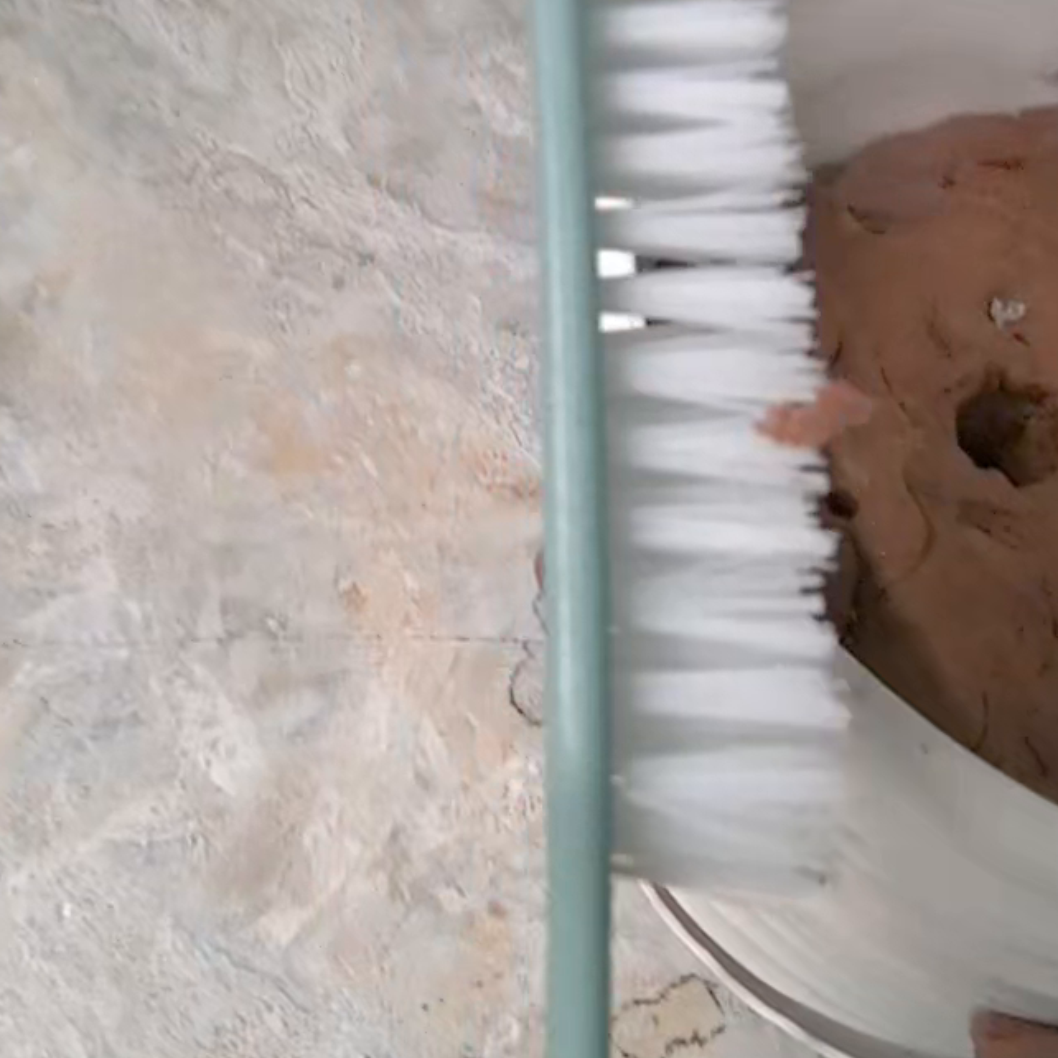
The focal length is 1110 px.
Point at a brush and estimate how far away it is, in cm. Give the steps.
Pixel: (645, 531)
Edge pixels: (548, 656), (837, 654)
Span in the image = √((837 - 548)² + (656 - 654)²) = 289 px
True span ≈ 2.4 cm
Distance from the camera = focal length · true span / span in the image = 1110 · 2.4 / 289 = 9.2 cm
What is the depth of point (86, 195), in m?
0.390
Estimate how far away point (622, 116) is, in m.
0.108
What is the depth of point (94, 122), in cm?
40.7
